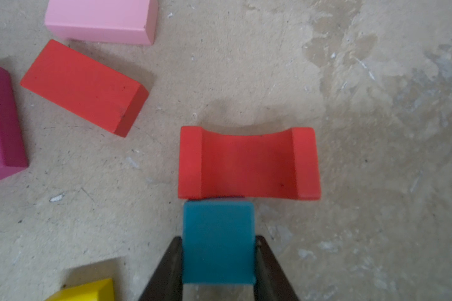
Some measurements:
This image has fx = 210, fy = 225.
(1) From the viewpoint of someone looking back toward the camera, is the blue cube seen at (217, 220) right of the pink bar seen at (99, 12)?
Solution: no
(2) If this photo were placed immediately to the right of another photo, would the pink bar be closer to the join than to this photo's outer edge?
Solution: yes
